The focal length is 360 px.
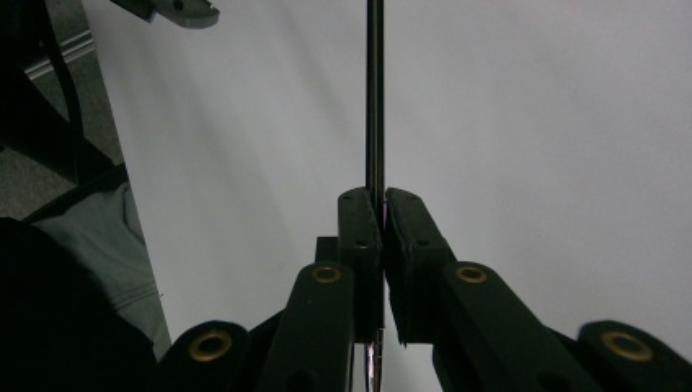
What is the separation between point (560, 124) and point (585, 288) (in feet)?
0.299

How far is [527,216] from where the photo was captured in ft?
0.624

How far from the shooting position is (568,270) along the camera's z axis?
180mm

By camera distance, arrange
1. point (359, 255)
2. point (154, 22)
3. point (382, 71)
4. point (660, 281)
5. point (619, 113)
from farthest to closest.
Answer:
point (154, 22)
point (619, 113)
point (660, 281)
point (382, 71)
point (359, 255)

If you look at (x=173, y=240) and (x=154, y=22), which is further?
(x=154, y=22)

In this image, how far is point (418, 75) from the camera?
225mm

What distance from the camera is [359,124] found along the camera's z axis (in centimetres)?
22.0

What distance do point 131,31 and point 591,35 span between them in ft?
1.052

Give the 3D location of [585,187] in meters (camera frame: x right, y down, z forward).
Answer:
(0.130, -0.004, 0.191)

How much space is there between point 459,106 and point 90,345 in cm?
30.5

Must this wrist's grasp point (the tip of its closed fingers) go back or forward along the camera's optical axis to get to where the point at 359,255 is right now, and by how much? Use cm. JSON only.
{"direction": "back", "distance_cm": 3.7}

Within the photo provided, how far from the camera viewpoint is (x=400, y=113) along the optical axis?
0.716 ft

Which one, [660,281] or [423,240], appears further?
[660,281]

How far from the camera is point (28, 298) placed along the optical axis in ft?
0.811

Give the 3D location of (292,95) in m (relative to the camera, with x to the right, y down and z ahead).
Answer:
(-0.034, -0.065, 0.233)

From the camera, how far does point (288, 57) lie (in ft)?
0.794

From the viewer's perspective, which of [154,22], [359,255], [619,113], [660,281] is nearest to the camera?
[359,255]

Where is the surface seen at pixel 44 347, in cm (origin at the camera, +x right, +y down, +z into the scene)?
(-19.9, 10.1, 23.3)

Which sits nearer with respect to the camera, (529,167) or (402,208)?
(402,208)

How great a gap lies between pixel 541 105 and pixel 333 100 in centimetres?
12.5

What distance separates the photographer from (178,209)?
0.219m

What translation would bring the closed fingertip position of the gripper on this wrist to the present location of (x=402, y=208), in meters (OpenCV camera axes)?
(0.005, -0.003, -0.023)

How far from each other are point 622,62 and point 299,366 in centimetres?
25.6

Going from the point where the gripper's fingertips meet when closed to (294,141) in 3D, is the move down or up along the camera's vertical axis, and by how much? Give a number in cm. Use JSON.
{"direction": "up", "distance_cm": 4.0}

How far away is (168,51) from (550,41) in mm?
260

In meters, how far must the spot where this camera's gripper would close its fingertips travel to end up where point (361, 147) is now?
0.108

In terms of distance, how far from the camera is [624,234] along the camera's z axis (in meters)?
0.181
